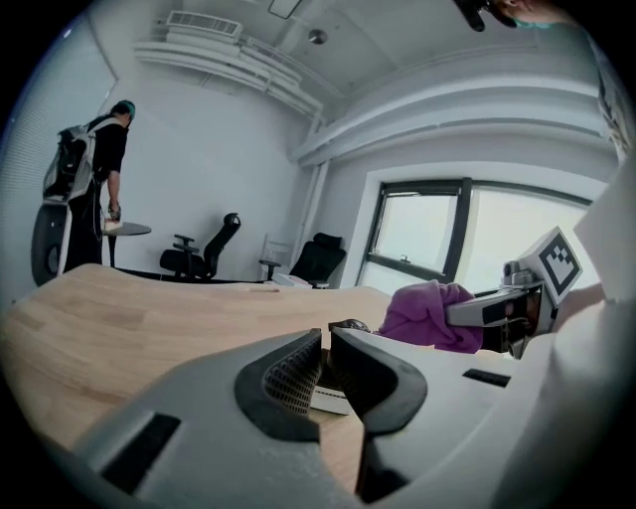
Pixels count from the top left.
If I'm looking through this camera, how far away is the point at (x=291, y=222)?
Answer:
I'd estimate 223.2cm.
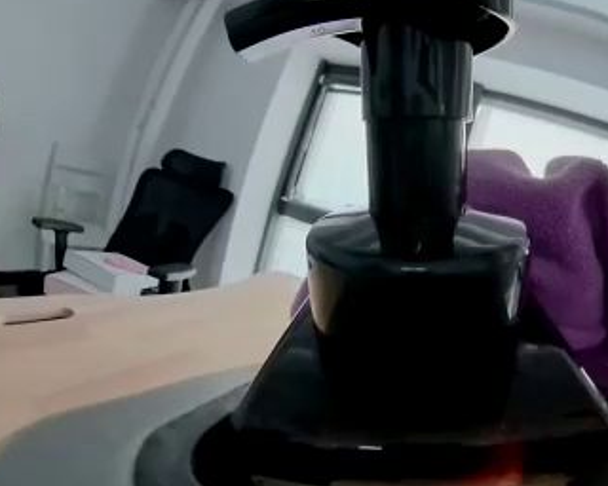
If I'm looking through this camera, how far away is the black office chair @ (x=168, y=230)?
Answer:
I'd estimate 137.9cm.
